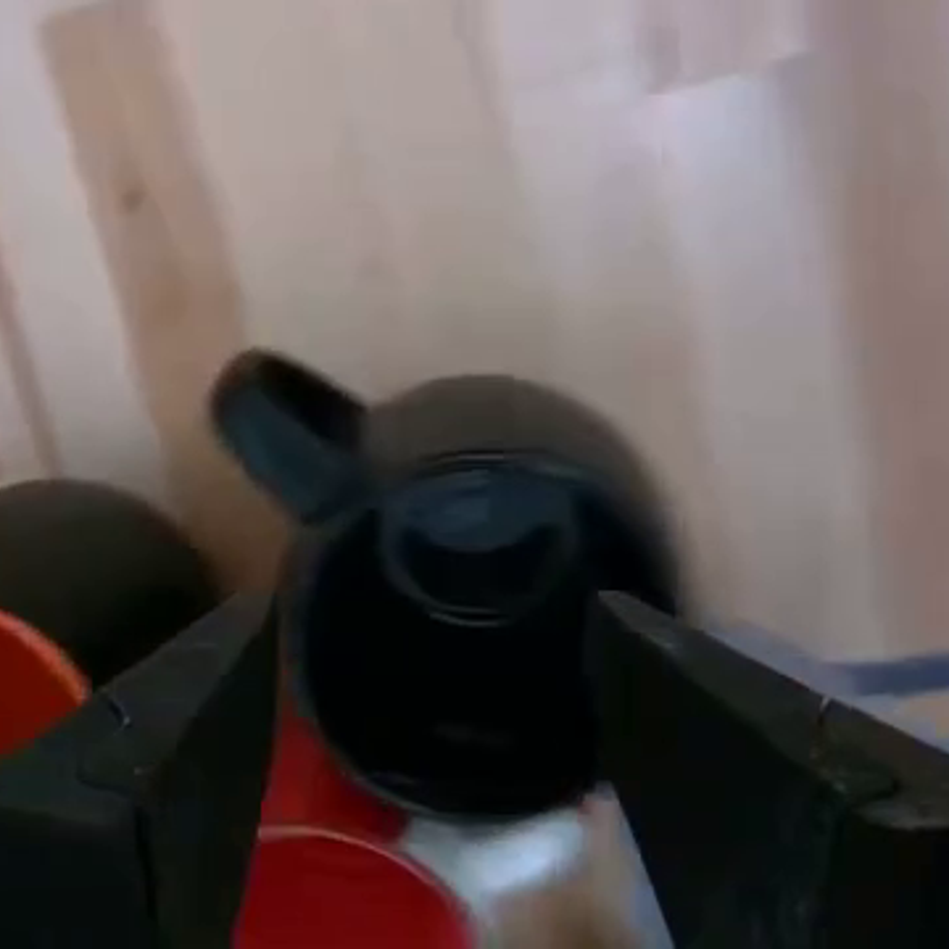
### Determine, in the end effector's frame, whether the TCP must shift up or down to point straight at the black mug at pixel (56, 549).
down

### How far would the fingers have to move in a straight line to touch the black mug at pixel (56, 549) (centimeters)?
15.2 cm

